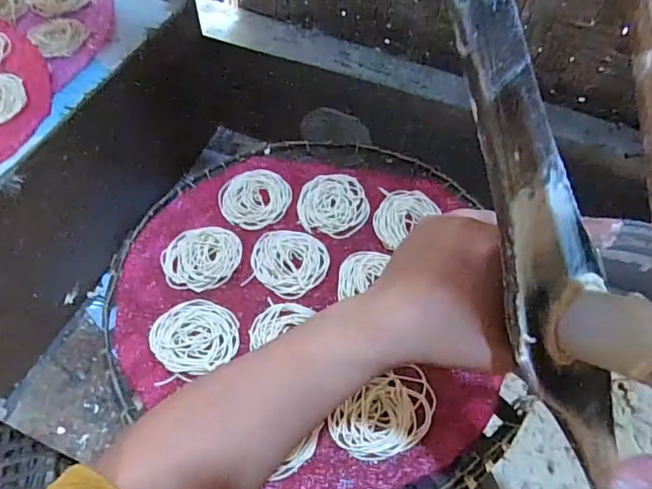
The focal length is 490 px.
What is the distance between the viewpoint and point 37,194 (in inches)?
20.71

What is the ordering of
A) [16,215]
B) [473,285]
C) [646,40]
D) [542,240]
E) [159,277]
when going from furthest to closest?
[16,215]
[159,277]
[473,285]
[542,240]
[646,40]

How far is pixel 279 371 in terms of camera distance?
0.858 ft

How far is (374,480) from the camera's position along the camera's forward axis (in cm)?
36.6

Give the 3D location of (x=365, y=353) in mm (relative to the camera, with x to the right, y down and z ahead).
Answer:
(20, 57, 253)

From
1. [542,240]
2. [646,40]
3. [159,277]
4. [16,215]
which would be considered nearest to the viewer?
[646,40]

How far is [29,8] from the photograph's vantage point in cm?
62.7

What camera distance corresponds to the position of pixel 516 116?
0.180 metres

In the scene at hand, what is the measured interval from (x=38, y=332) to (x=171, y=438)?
17.60 inches

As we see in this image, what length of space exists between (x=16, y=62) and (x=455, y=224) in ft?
1.846

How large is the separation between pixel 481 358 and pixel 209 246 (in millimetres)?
307

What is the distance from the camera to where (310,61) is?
0.811m

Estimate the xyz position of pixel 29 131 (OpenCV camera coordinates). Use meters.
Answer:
(-0.313, -0.119, 0.513)

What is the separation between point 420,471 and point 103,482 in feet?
0.739

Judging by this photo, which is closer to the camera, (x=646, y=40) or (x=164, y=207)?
(x=646, y=40)

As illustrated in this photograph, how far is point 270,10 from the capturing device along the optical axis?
873 millimetres

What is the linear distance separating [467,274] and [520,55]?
102 mm

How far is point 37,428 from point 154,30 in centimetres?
50.8

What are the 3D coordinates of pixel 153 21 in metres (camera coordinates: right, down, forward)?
(-0.219, -0.284, 0.620)

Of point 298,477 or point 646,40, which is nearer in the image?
point 646,40

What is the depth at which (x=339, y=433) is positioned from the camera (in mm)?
382

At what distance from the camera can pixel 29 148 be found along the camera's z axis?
50.1 cm

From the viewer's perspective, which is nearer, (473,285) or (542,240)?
(542,240)
